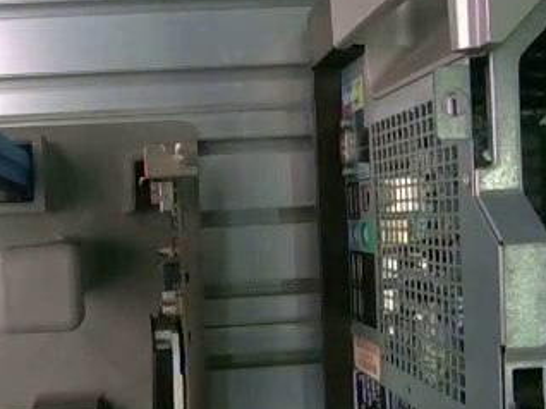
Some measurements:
Between the point at (x=291, y=172) and the point at (x=184, y=347), the more distant from the lens is the point at (x=291, y=172).
By my estimate, the gpu seen at (x=167, y=394) is 29 centimeters from the camera.
Depth comparison of the point at (x=196, y=97) and the point at (x=409, y=35): the farther is the point at (x=196, y=97).
The scene depth at the point at (x=194, y=311) is 37 centimeters.
